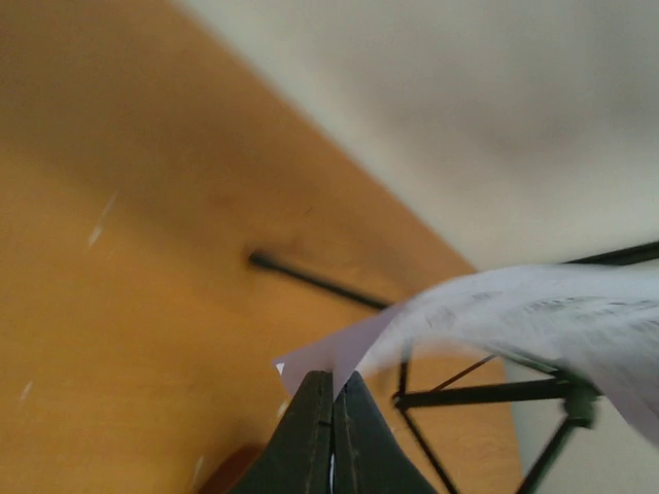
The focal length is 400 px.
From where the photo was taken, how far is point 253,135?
427mm

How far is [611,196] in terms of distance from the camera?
700 millimetres

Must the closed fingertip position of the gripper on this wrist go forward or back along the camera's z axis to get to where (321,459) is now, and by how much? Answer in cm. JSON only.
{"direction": "back", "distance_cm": 3.3}

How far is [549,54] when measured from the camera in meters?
0.470

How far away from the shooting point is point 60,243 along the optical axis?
0.831 feet

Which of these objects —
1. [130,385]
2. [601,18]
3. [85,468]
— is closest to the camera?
[85,468]

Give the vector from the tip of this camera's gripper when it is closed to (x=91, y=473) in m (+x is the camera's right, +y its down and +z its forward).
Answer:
(-0.139, 0.098, 0.139)

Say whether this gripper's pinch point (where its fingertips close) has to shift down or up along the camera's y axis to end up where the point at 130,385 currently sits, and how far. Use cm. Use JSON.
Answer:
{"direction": "down", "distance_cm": 5.6}

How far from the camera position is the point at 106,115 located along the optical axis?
30.0cm

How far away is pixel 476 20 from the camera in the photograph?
17.27 inches

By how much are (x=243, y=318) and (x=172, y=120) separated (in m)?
0.183

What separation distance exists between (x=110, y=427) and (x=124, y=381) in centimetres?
2.8

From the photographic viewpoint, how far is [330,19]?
0.448 m

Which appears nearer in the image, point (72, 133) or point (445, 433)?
point (72, 133)

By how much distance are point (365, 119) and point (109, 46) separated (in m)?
0.347

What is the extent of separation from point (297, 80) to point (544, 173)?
0.429 meters

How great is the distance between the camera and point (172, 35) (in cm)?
37.2

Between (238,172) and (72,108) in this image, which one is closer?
(72,108)

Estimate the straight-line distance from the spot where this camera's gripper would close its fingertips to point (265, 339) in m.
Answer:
0.281

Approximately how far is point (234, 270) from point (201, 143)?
4.71 inches

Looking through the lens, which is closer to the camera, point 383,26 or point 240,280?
point 240,280

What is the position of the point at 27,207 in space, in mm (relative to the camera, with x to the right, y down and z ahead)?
(-183, -25, 244)

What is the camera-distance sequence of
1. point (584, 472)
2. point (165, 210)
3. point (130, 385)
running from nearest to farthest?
1. point (130, 385)
2. point (165, 210)
3. point (584, 472)

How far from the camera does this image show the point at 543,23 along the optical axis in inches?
17.26

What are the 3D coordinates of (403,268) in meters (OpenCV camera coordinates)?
(0.118, 0.030, 0.618)

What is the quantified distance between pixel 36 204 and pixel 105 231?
43mm

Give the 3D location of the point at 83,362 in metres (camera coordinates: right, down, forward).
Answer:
(-0.150, 0.071, 0.246)
